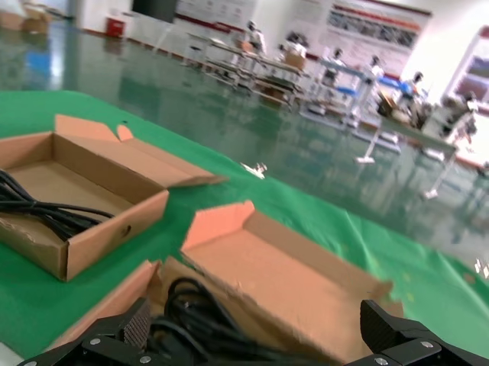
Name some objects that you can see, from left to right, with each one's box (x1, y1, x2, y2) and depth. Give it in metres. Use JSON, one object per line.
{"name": "black cable bundle", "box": [0, 170, 113, 241], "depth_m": 0.372}
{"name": "open cardboard box", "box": [0, 115, 222, 280], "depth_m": 0.493}
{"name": "open cardboard box", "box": [54, 202, 403, 364], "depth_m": 0.393}
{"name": "red fire extinguisher box", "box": [105, 18, 125, 37], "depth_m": 5.374}
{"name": "black cable bundle", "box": [148, 278, 305, 363], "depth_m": 0.290}
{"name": "open cardboard box", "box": [284, 53, 306, 70], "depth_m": 4.226}
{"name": "black cable bundle", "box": [286, 31, 309, 48], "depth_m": 4.392}
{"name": "wall poster", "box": [287, 0, 431, 77], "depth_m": 4.010}

